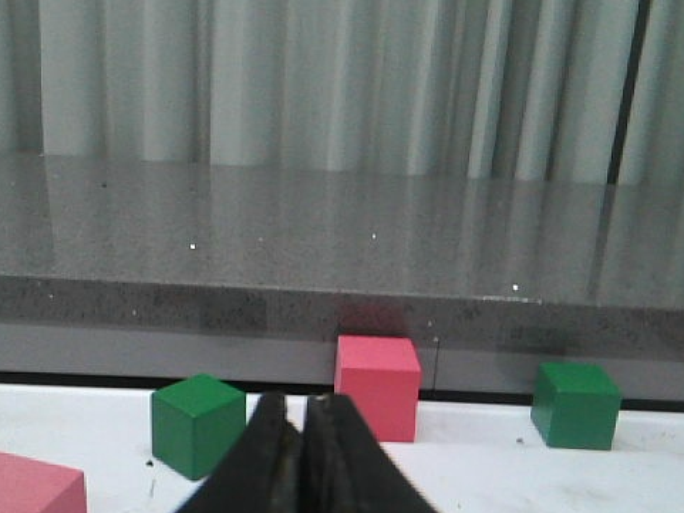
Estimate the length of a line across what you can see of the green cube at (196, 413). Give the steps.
True size ≈ 6.5 cm
Opposite edges: (165, 461), (218, 381)
Apparent size = √((218 - 165)² + (461 - 381)²) = 96 px
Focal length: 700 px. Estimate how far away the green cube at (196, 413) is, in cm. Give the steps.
Depth = focal length × true size / apparent size = 700 × 6.5 / 96 = 47.4 cm
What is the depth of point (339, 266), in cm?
63.3
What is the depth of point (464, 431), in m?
0.553
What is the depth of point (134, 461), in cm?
49.1
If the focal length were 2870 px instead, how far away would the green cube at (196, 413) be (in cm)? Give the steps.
Depth = focal length × true size / apparent size = 2870 × 6.5 / 96 = 194.3 cm
